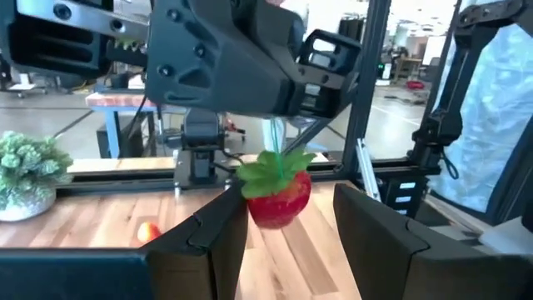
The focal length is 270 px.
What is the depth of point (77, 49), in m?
0.13
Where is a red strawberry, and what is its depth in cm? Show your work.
Pixel: (279, 202)
Edges: (242, 191), (310, 188)
Size in the image = sqrt((310 - 242)^2 + (191 - 188)^2) = 68 px
Real size ≈ 2.7 cm
Distance from the camera = focal length * real size / size in the image = 270 * 2.7 / 68 = 10.7 cm
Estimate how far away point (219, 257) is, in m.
0.06
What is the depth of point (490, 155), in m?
1.87
